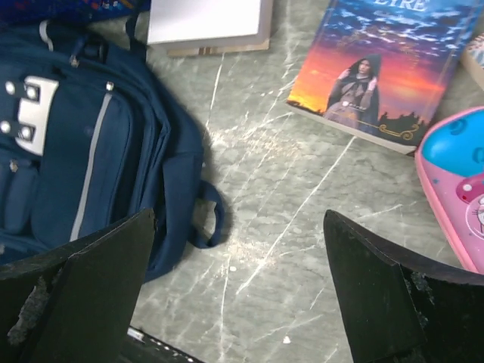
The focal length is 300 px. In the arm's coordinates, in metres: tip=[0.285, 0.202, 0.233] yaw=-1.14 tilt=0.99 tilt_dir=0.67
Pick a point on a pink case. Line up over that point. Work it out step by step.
Pink case: pixel (449, 155)
Going straight down, the gripper lands at: (310, 207)
Error right in the picture ≈ 0.138 m
Error up in the picture ≈ 0.050 m
Picture right, in the arm's axes = (cos(yaw), sin(yaw)) = (cos(-1.14), sin(-1.14)) = (0.418, -0.909)
Picture up, in the arm's axes = (-sin(yaw), cos(yaw)) = (0.909, 0.418)
Move = error right · picture right + error up · picture up = 0.138 · (0.418, -0.909) + 0.050 · (0.909, 0.418) = (0.103, -0.105) m
Goal = tip + move = (0.285, 0.202) + (0.103, -0.105) = (0.388, 0.097) m
Length of the move = √(0.103² + (-0.105)²) = 0.147 m
Lined up already (within 0.02 m)? 0.147 ≥ 0.02, so no
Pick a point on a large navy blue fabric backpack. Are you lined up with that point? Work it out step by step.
Large navy blue fabric backpack: pixel (100, 147)
Going straight down, the gripper lands at: (310, 207)
Error right in the picture ≈ -0.252 m
Error up in the picture ≈ 0.076 m
Picture right, in the arm's axes = (cos(yaw), sin(yaw)) = (cos(-1.14), sin(-1.14)) = (0.418, -0.909)
Picture up, in the arm's axes = (-sin(yaw), cos(yaw)) = (0.909, 0.418)
Move = error right · picture right + error up · picture up = -0.252 · (0.418, -0.909) + 0.076 · (0.909, 0.418) = (-0.036, 0.261) m
Goal = tip + move = (0.285, 0.202) + (-0.036, 0.261) = (0.249, 0.463) m
Length of the move = √((-0.036)² + 0.261²) = 0.263 m
Lined up (within 0.02 m)? 0.263 ≥ 0.02, so no
